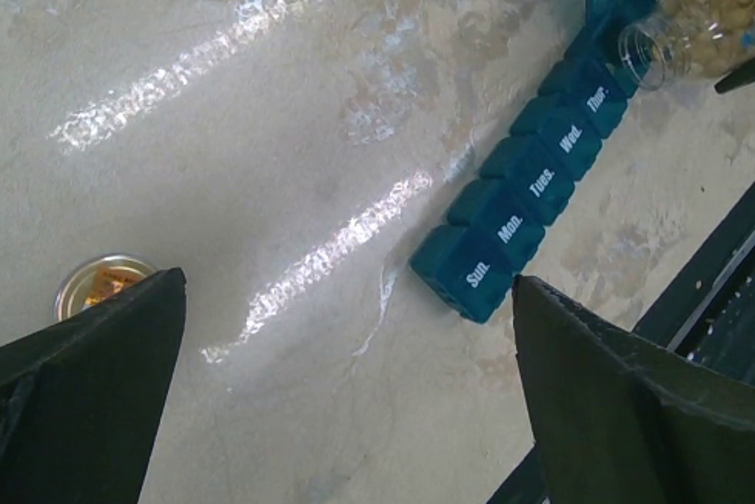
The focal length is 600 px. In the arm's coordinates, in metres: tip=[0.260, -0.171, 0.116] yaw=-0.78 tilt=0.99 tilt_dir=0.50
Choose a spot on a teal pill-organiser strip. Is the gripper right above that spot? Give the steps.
Teal pill-organiser strip: at (470, 259)
Going straight down, the gripper lands at: (252, 270)
Gap right in the image ≈ 0.091 m
Gap up in the image ≈ 0.004 m
Image right, in the arm's axes = (cos(yaw), sin(yaw)) = (cos(-0.78), sin(-0.78)) = (0.711, -0.703)
Image up, in the arm's axes = (-sin(yaw), cos(yaw)) = (0.703, 0.711)
Move = gap right · image right + gap up · image up = 0.091 · (0.711, -0.703) + 0.004 · (0.703, 0.711) = (0.068, -0.061) m
Target = tip + move = (0.260, -0.171) + (0.068, -0.061) = (0.328, -0.232) m
Distance to move = √(0.068² + (-0.061)²) = 0.091 m
Lined up (within 0.02 m)? 0.091 ≥ 0.02, so no
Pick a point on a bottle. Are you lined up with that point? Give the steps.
Bottle: at (717, 20)
Going straight down, the gripper lands at: (252, 270)
Gap right in the image ≈ 0.201 m
Gap up in the image ≈ 0.115 m
Image right, in the arm's axes = (cos(yaw), sin(yaw)) = (cos(-0.78), sin(-0.78)) = (0.711, -0.703)
Image up, in the arm's axes = (-sin(yaw), cos(yaw)) = (0.703, 0.711)
Move = gap right · image right + gap up · image up = 0.201 · (0.711, -0.703) + 0.115 · (0.703, 0.711) = (0.224, -0.060) m
Target = tip + move = (0.260, -0.171) + (0.224, -0.060) = (0.484, -0.231) m
Distance to move = √(0.224² + (-0.060)²) = 0.232 m
Lined up (within 0.02 m)? 0.232 ≥ 0.02, so no
